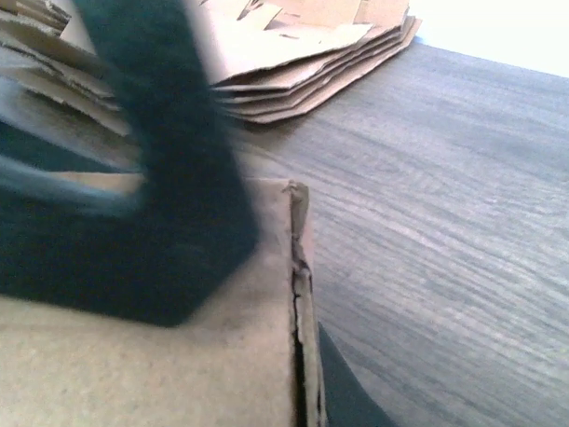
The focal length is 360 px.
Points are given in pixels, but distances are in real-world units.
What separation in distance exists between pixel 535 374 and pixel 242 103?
0.221 metres

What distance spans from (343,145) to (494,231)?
0.376ft

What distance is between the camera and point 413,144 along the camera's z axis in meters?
0.275

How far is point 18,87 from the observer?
0.308 meters

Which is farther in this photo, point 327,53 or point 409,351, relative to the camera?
point 327,53

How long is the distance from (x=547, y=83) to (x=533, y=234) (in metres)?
0.291

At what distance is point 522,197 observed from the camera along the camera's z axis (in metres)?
0.233

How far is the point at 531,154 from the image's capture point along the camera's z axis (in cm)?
27.7

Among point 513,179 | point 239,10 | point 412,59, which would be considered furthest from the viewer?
point 239,10

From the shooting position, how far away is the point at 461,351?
14.8cm

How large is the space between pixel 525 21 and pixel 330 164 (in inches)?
14.84

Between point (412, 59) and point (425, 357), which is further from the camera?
point (412, 59)

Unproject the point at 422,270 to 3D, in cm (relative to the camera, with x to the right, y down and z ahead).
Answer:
(6.8, 2.8, 18.0)

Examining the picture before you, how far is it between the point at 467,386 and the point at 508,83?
373 millimetres

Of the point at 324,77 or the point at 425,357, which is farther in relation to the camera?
the point at 324,77

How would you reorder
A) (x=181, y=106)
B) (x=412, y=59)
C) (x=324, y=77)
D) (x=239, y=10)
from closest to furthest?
1. (x=181, y=106)
2. (x=324, y=77)
3. (x=412, y=59)
4. (x=239, y=10)

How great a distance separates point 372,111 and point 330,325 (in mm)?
219

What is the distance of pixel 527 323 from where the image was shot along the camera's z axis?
16.0 cm

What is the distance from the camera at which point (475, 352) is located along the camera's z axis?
14.8 centimetres

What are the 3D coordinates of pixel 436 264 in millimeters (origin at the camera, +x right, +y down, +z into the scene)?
(77, 26, 184)

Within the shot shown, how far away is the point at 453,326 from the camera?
0.157 metres

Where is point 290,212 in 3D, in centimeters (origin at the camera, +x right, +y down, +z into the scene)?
(0.1, 0.0, 6.5)

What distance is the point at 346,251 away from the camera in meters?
0.187
